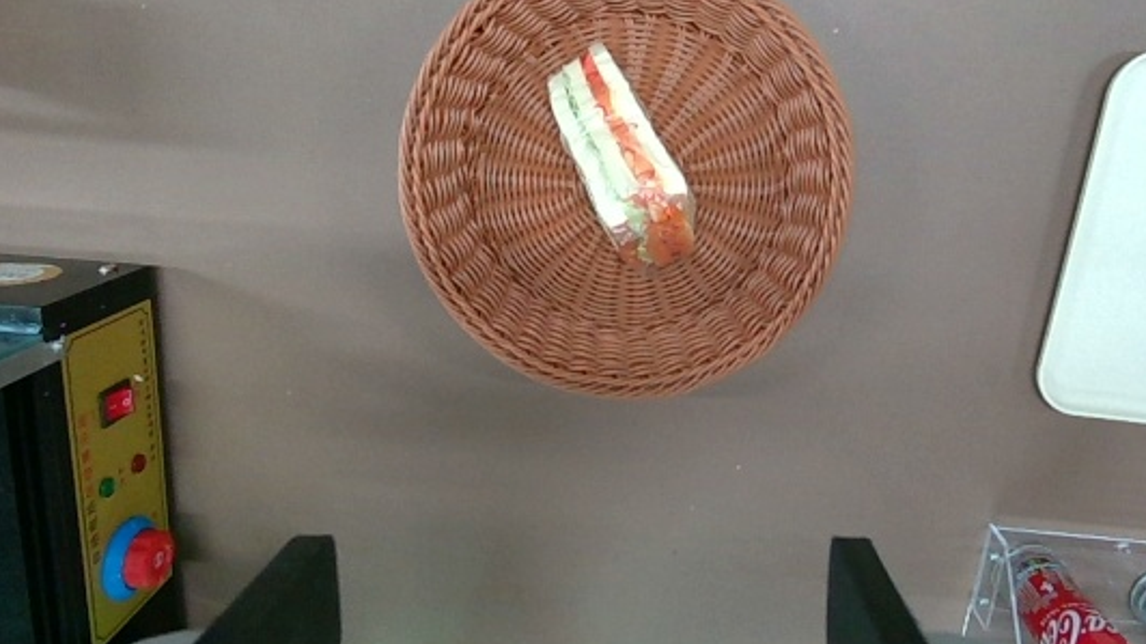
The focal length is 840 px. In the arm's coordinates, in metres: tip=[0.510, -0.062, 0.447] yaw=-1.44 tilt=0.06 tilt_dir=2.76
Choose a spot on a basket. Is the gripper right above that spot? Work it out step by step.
Basket: pixel (735, 87)
Where the gripper would land: (643, 252)
Gap right in the picture ≈ 0.060 m
Gap up in the picture ≈ 0.093 m
Picture right, in the arm's axes = (cos(yaw), sin(yaw)) = (cos(-1.44), sin(-1.44)) = (0.130, -0.991)
Picture up, in the arm's axes = (-sin(yaw), cos(yaw)) = (0.991, 0.130)
Move = gap right · picture right + gap up · picture up = 0.060 · (0.130, -0.991) + 0.093 · (0.991, 0.130) = (0.100, -0.047) m
Goal = tip + move = (0.510, -0.062) + (0.100, -0.047) = (0.610, -0.109) m
Distance to move = √(0.100² + (-0.047)²) = 0.110 m
Lined up (within 0.02 m)? 0.110 ≥ 0.02, so no
